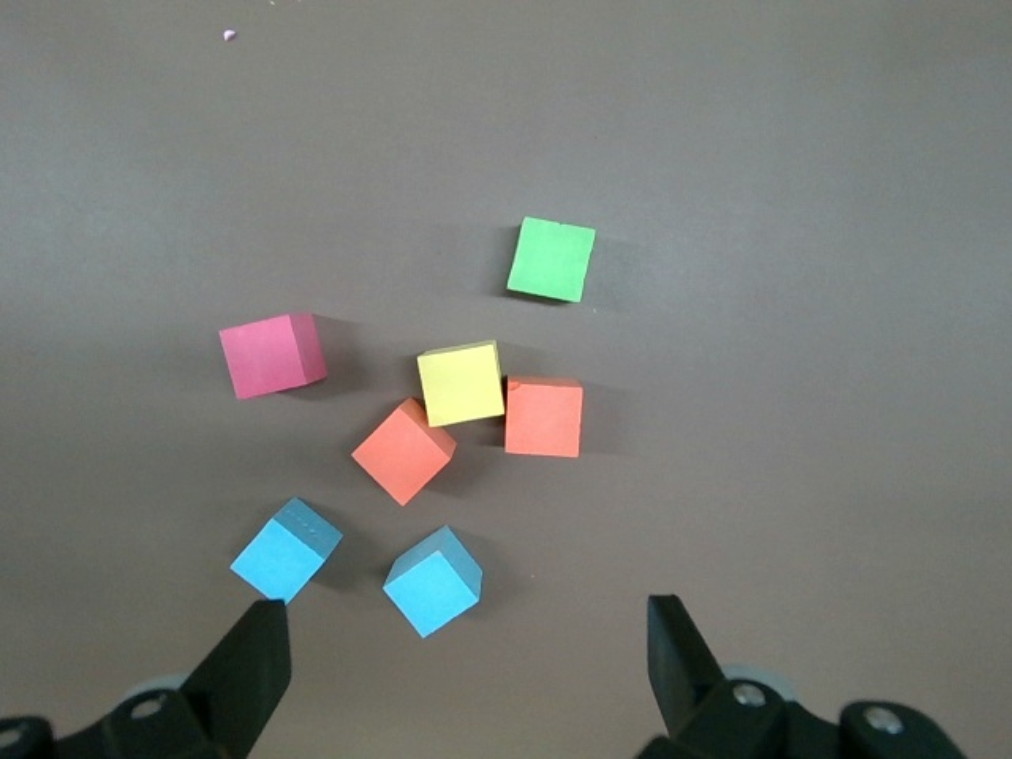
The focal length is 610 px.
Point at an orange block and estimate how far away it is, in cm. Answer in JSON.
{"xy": [405, 451], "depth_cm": 51.1}
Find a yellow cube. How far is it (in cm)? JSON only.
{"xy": [462, 380], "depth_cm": 50.0}
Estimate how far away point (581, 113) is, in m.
0.53
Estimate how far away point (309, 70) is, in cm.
52.1
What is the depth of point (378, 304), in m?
0.55
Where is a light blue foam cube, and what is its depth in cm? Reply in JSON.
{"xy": [434, 584], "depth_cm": 52.7}
